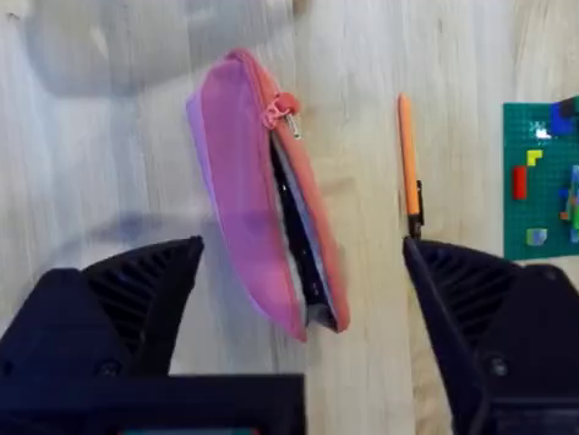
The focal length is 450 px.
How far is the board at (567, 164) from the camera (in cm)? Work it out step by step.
Physical span ≈ 16.3 cm
Opposite edges: (567, 99), (568, 255)
Apparent span = √((568 − 567)² + (255 − 99)²) = 156 px
Distance from the camera = focal length × physical span / apparent span = 450 × 16.3 / 156 = 47.0 cm
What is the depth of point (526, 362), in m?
0.114
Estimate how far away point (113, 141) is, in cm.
36.2
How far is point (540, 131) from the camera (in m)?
0.460
